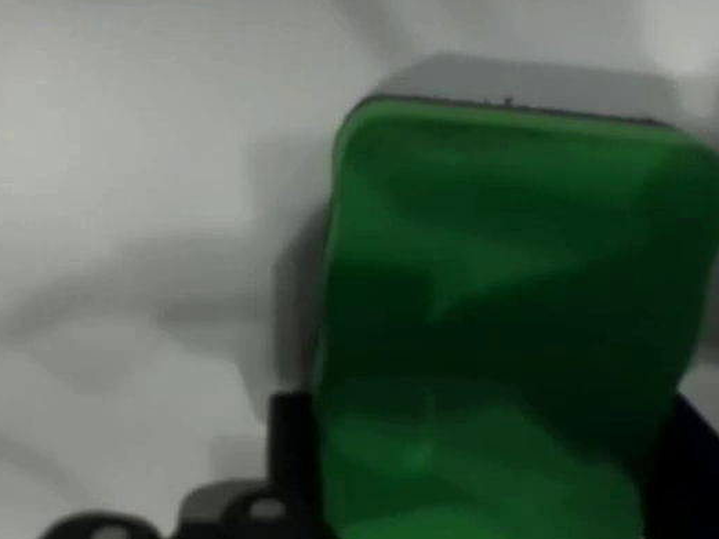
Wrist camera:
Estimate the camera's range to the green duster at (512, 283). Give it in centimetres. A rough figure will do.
15 cm.
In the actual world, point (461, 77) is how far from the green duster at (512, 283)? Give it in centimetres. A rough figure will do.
3 cm.
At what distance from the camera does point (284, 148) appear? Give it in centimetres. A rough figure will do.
16 cm.
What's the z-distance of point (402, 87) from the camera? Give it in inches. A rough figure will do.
6 in.
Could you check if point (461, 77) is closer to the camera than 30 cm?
Yes.
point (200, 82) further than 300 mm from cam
No.
